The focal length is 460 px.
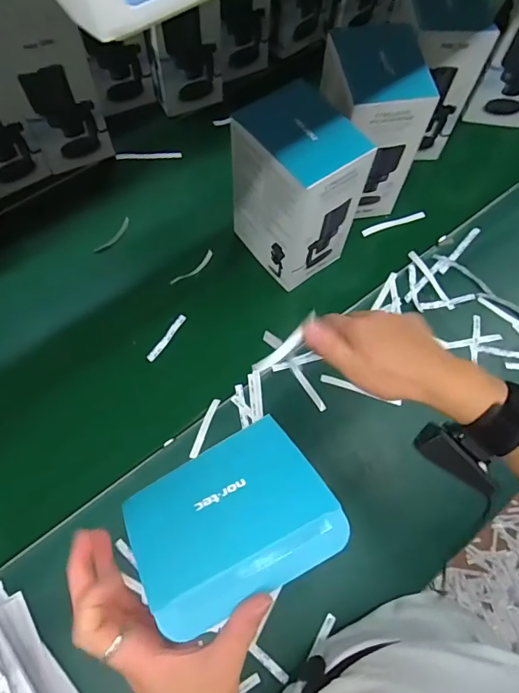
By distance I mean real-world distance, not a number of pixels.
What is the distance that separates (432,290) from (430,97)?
0.897 ft

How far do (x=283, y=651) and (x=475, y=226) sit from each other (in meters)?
0.707

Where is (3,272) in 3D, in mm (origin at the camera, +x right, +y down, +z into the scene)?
(-443, -127, 796)

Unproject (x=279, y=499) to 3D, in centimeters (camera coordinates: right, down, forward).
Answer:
(1.5, 11.5, 34.4)

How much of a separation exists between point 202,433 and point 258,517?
1.010ft

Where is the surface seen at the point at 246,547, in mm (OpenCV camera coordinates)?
(-9, 142, 323)

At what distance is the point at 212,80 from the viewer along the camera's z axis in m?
0.856

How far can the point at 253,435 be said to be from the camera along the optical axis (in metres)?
0.399

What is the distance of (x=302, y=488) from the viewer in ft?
1.136

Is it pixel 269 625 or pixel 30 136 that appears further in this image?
pixel 30 136

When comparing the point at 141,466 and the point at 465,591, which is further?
the point at 465,591

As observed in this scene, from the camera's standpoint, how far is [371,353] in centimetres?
39.7

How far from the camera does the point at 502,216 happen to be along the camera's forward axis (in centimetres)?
78.1

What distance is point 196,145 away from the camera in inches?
33.85

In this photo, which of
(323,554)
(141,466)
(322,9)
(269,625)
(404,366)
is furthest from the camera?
(322,9)

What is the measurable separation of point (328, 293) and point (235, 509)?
0.601 metres

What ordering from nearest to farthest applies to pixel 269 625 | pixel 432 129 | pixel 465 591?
pixel 269 625, pixel 432 129, pixel 465 591

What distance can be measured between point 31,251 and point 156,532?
63.9cm

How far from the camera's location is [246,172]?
63.0cm

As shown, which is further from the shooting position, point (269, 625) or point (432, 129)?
point (432, 129)

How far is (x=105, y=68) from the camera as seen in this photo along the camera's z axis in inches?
31.65

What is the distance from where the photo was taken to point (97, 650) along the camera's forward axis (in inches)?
11.07

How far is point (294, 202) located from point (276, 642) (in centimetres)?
53.1
